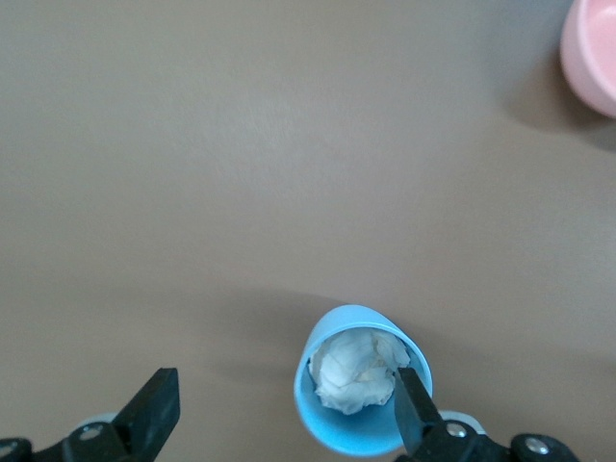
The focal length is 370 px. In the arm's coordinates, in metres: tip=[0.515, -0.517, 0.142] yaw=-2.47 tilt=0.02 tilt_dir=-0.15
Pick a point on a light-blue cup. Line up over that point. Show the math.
Light-blue cup: pixel (367, 433)
Going straight down, the gripper lands at: (302, 296)
Gap right in the image ≈ 0.043 m
Gap up in the image ≈ -0.068 m
Image right, in the arm's axes = (cos(yaw), sin(yaw)) = (cos(-2.47), sin(-2.47)) = (-0.783, -0.622)
Image up, in the arm's axes = (-sin(yaw), cos(yaw)) = (0.622, -0.783)
Move = gap right × image right + gap up × image up = 0.043 × (-0.783, -0.622) + (-0.068) × (0.622, -0.783) = (-0.076, 0.026) m
Target = tip + move = (0.515, -0.517) + (-0.076, 0.026) = (0.439, -0.491) m
Distance to move = √((-0.076)² + 0.026²) = 0.080 m
Lined up before moving (within 0.02 m)? 0.080 ≥ 0.02, so no
